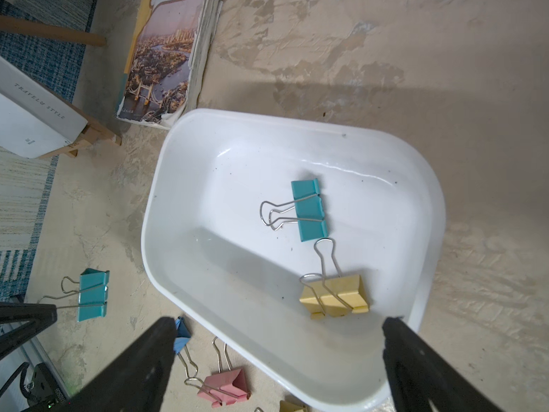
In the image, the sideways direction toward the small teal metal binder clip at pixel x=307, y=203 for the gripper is right.
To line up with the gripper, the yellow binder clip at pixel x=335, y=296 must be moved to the left in this image.
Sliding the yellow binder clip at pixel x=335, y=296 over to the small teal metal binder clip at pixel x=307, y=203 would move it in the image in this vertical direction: up.
